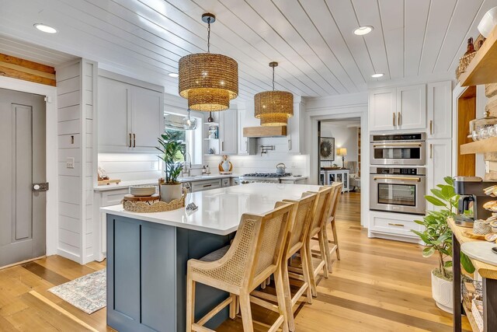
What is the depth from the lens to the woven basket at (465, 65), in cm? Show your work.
Edge pixels: (474, 51), (457, 77)
Real size parallel to the image plane: about 19.3 cm
Apparent size = sqrt((474 - 457)^2 + (77 - 51)^2) = 31 px
Focal length: about 270 px
Distance = focal length * real size / apparent size = 270 * 19.3 / 31 = 168.1 cm
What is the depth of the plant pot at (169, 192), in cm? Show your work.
Edge pixels: (159, 193), (182, 193)
Real size parallel to the image plane: about 17.2 cm
Apparent size = 182 - 159 = 23 px
Distance = focal length * real size / apparent size = 270 * 17.2 / 23 = 201.9 cm
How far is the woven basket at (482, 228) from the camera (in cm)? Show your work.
Edge pixels: (472, 227), (490, 227)
Real size parallel to the image plane: about 8.5 cm
Apparent size = 490 - 472 = 18 px
Distance = focal length * real size / apparent size = 270 * 8.5 / 18 = 127.5 cm
